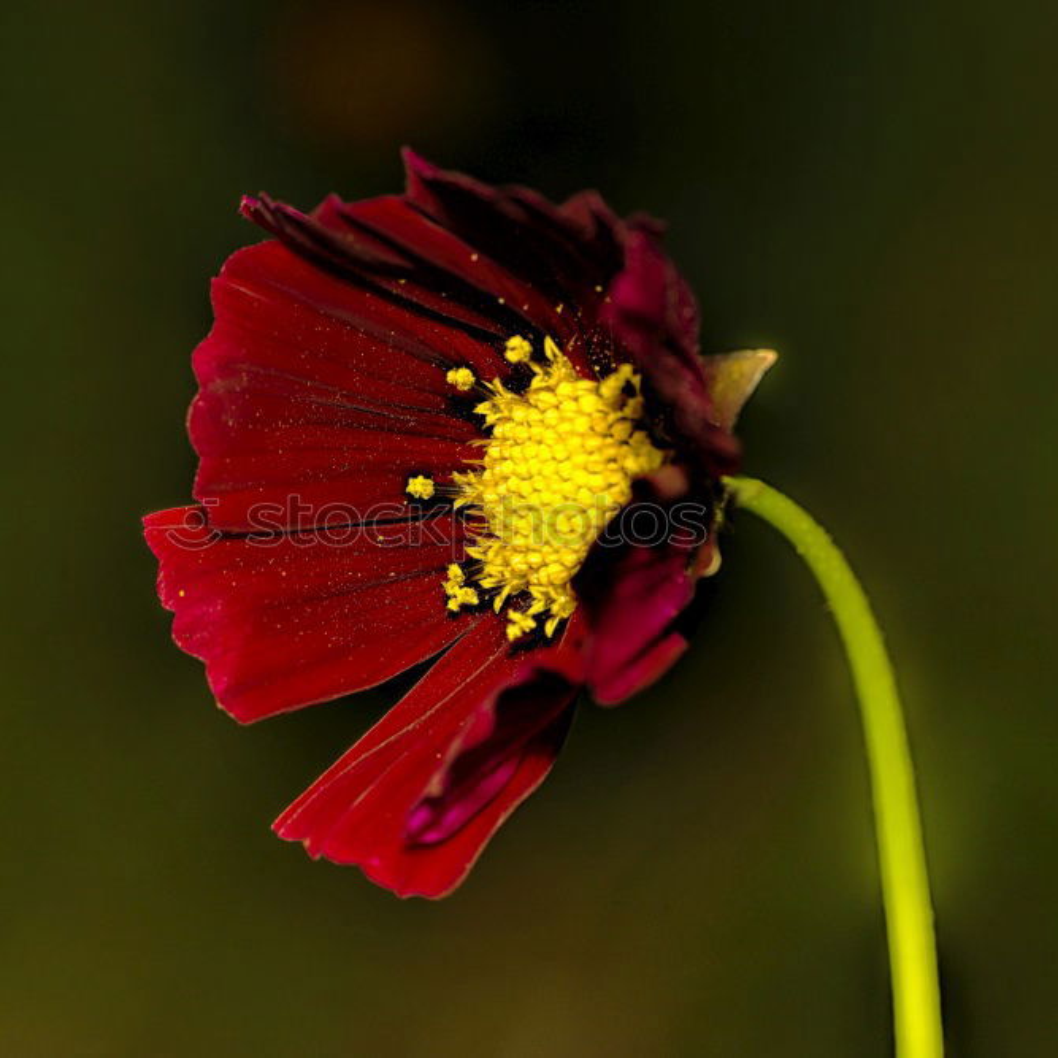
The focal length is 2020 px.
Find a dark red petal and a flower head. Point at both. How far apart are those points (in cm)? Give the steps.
Dark red petal: pixel (303, 606), depth ≈ 11.4 cm
Flower head: pixel (443, 495), depth ≈ 11.8 cm
Gap in the image plane ≈ 1.0 cm
Depth gap = 11.8 − 11.4 = 0.4 cm
Distance = √(gap in the image plane² + depth gap²) = √(1.0² + 0.4²) = 1.1 cm
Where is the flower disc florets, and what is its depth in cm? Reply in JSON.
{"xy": [548, 483], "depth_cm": 10.6}
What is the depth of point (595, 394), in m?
0.108
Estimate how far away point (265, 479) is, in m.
0.113
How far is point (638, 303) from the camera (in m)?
0.091
